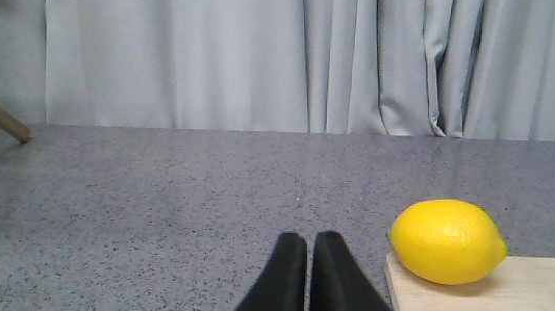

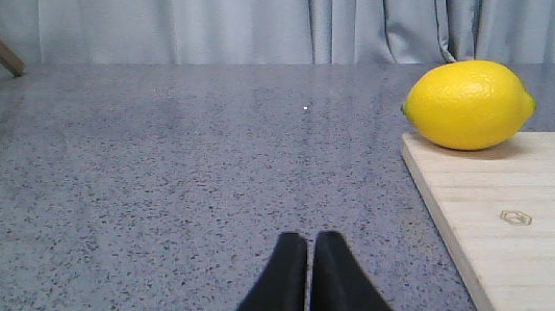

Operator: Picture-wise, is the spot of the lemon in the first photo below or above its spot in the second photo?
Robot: below
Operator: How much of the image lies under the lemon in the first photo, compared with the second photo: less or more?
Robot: less
